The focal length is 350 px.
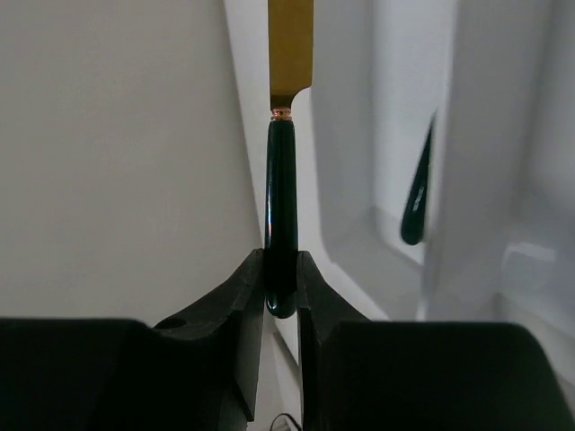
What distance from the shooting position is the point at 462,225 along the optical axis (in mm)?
123

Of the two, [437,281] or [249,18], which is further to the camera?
[249,18]

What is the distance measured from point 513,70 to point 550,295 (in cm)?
7.9

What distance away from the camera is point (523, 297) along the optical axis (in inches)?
5.26

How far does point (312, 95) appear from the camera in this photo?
193 mm

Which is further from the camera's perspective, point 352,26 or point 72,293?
point 72,293

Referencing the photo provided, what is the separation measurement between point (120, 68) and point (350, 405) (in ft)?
1.812

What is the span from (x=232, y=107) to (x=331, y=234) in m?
0.386

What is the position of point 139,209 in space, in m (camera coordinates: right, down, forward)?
(-0.246, -0.005, 0.553)

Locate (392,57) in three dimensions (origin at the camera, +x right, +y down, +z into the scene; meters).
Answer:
(0.049, -0.079, 0.178)

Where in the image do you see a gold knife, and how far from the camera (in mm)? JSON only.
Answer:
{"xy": [280, 197], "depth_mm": 134}

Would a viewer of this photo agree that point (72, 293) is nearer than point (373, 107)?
No

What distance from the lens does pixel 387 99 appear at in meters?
0.190

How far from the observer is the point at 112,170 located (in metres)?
0.518

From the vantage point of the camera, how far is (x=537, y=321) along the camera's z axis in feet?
0.428

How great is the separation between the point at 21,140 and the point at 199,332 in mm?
542

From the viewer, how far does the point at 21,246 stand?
1.661ft

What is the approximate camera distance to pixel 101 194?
20.61 inches
